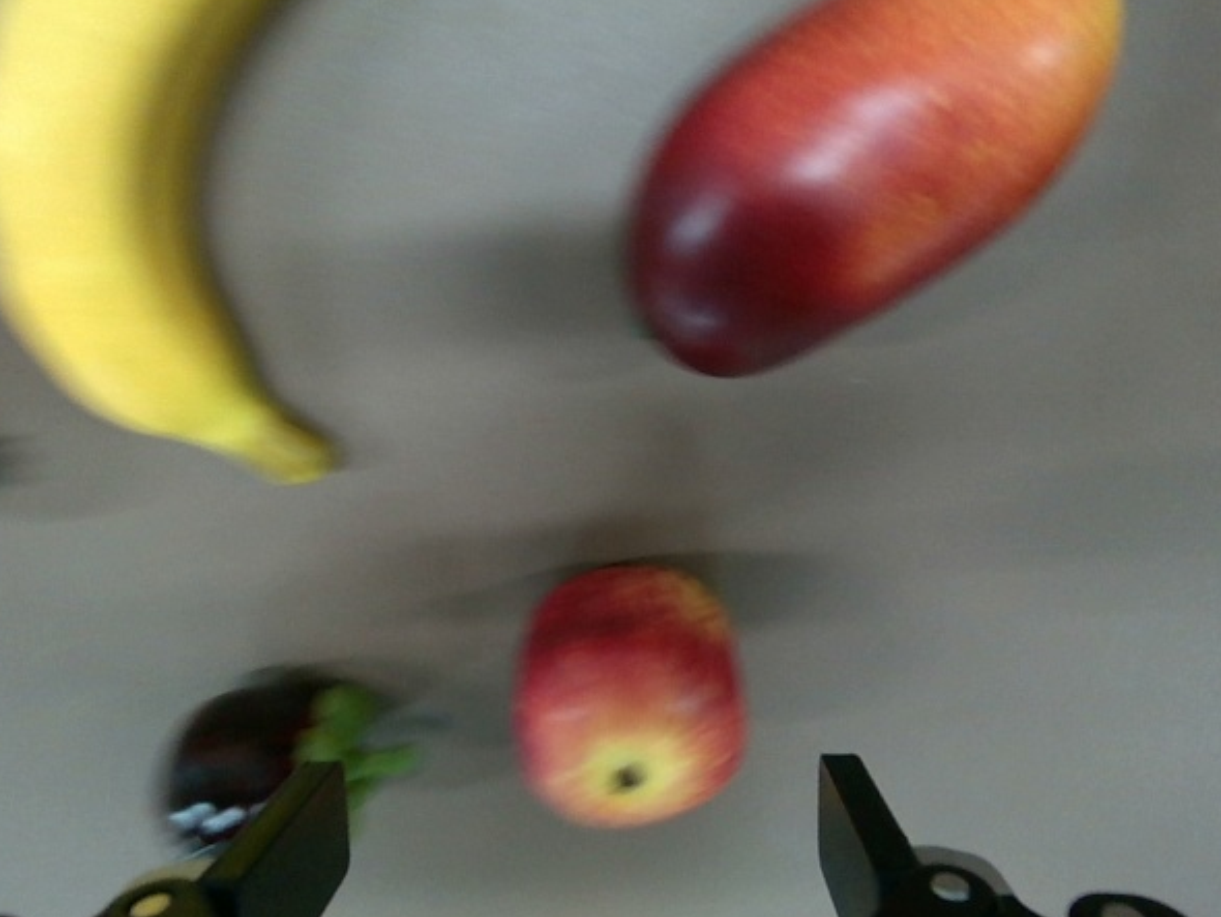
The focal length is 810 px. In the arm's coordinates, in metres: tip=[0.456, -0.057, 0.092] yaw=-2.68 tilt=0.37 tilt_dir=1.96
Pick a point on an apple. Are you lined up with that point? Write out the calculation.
Apple: pixel (626, 690)
Spot straight below the gripper: (612, 532)
Error right in the image ≈ 0.006 m
Error up in the image ≈ -0.015 m
Image right, in the arm's axes = (cos(yaw), sin(yaw)) = (cos(-2.68), sin(-2.68)) = (-0.895, -0.445)
Image up, in the arm's axes = (-sin(yaw), cos(yaw)) = (0.445, -0.895)
Move = error right × image right + error up × image up = 0.006 × (-0.895, -0.445) + (-0.015) × (0.445, -0.895) = (-0.012, 0.011) m
New position = tip + move = (0.456, -0.057) + (-0.012, 0.011) = (0.444, -0.046) m
Distance to move = √((-0.012)² + 0.011²) = 0.016 m
Lined up (within 0.02 m)? 0.016 < 0.02, so yes
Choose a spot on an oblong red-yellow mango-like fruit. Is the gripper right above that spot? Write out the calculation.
Oblong red-yellow mango-like fruit: pixel (882, 152)
Spot straight below the gripper: (612, 532)
Error right in the image ≈ 0.057 m
Error up in the image ≈ 0.116 m
Image right, in the arm's axes = (cos(yaw), sin(yaw)) = (cos(-2.68), sin(-2.68)) = (-0.895, -0.445)
Image up, in the arm's axes = (-sin(yaw), cos(yaw)) = (0.445, -0.895)
Move = error right × image right + error up × image up = 0.057 × (-0.895, -0.445) + 0.116 × (0.445, -0.895) = (0.001, -0.129) m
New position = tip + move = (0.456, -0.057) + (0.001, -0.129) = (0.457, -0.186) m
Distance to move = √(0.001² + (-0.129)²) = 0.129 m
Lined up (within 0.02 m)? 0.129 ≥ 0.02, so no
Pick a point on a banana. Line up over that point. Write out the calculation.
Banana: pixel (92, 216)
Spot straight below the gripper: (612, 532)
Error right in the image ≈ -0.114 m
Error up in the image ≈ 0.104 m
Image right, in the arm's axes = (cos(yaw), sin(yaw)) = (cos(-2.68), sin(-2.68)) = (-0.895, -0.445)
Image up, in the arm's axes = (-sin(yaw), cos(yaw)) = (0.445, -0.895)
Move = error right × image right + error up × image up = -0.114 × (-0.895, -0.445) + 0.104 × (0.445, -0.895) = (0.148, -0.042) m
New position = tip + move = (0.456, -0.057) + (0.148, -0.042) = (0.604, -0.099) m
Distance to move = √(0.148² + (-0.042)²) = 0.154 m
Already lined up (within 0.02 m)? 0.154 ≥ 0.02, so no
